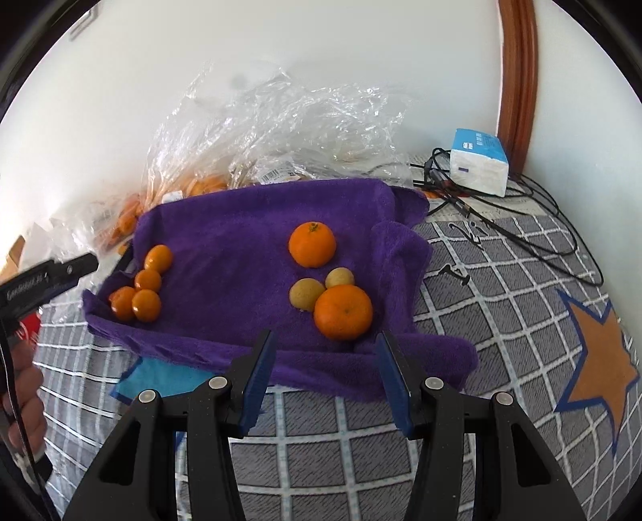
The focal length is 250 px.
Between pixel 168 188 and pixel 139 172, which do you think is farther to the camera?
pixel 139 172

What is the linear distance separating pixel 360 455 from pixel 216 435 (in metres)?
0.122

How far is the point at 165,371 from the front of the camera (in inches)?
6.97

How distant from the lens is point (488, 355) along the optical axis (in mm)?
148

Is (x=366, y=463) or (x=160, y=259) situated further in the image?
(x=160, y=259)

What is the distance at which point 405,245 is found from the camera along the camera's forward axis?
0.601ft

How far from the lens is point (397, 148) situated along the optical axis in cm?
31.9

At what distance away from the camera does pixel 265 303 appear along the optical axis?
20.9 cm

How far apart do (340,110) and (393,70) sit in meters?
0.153

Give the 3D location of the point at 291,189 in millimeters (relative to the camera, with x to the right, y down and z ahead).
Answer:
(-41, -98, 277)

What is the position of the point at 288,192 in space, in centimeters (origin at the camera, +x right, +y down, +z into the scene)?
(-4.4, -9.4, 27.9)

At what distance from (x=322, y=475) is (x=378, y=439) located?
44mm

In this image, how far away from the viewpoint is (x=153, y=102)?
0.908 ft

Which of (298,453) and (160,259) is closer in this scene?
(298,453)

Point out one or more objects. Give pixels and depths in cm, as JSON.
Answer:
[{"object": "large orange", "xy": [343, 311], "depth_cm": 16.3}, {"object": "purple towel", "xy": [241, 241], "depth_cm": 26.8}, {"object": "blue-white box", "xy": [480, 166], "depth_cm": 26.8}, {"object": "checked cloth", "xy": [502, 321], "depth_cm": 16.3}]

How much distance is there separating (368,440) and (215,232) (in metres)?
0.277

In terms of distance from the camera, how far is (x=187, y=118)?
0.273 metres

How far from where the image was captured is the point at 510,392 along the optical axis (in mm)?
123
